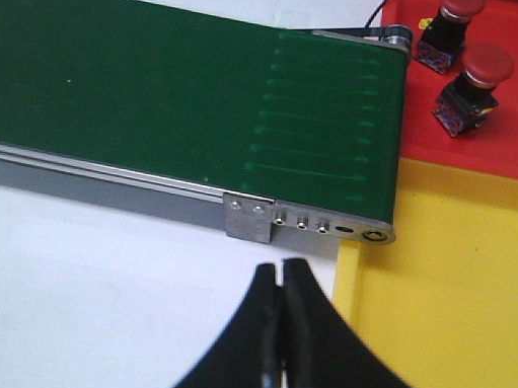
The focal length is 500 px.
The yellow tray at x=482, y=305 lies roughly 29.1 cm from the fingertips.
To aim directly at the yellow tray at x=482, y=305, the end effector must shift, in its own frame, down.
